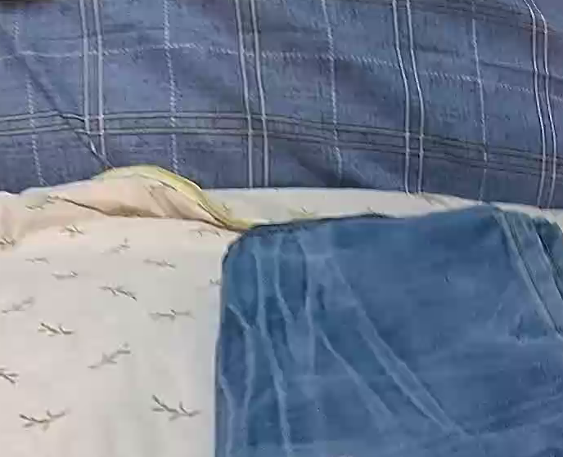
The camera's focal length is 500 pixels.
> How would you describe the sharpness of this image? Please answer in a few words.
Somewhat soft and lacking fine detail.
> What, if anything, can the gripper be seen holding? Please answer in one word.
Nothing
> Find the depth of the spot at pixel 321,44.
From the viewpoint of this photo, the spot at pixel 321,44 is 0.512 m away.
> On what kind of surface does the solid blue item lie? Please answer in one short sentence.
It lies on a cream fabric printed with small sprigs.
